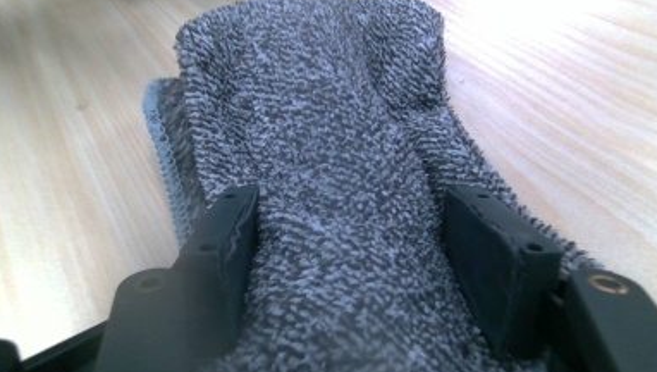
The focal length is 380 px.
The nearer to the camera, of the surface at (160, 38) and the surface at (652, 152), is the surface at (652, 152).
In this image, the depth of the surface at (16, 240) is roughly 12.8 cm.
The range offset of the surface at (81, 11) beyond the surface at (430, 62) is 10.1 cm.
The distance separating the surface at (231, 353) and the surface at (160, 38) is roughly 17.1 cm.
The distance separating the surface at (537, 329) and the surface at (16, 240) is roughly 16.0 cm.
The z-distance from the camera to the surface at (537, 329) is 6.8 cm.
